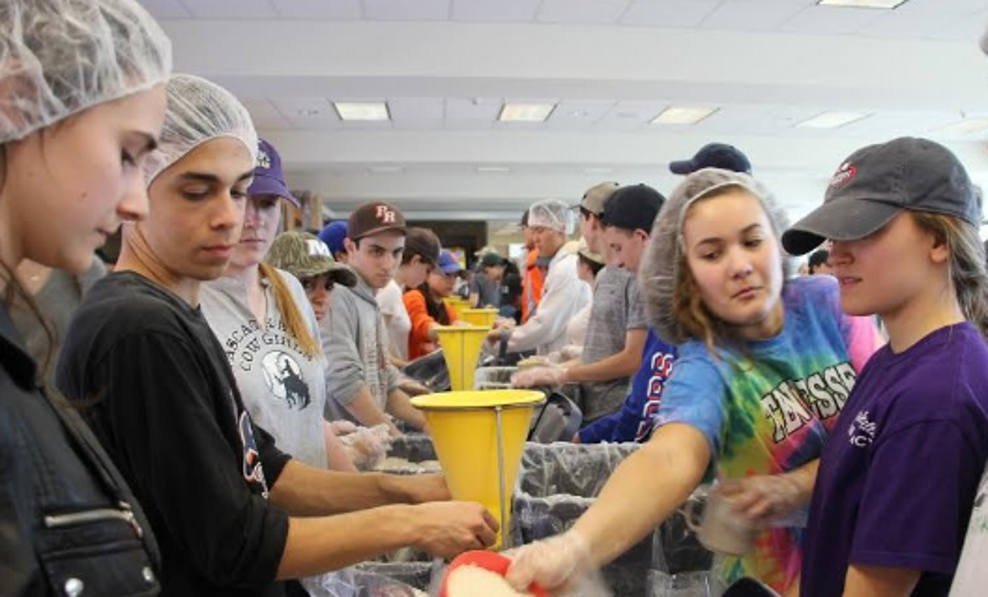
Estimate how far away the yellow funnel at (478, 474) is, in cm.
110.0
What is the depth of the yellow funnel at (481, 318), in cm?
381.6
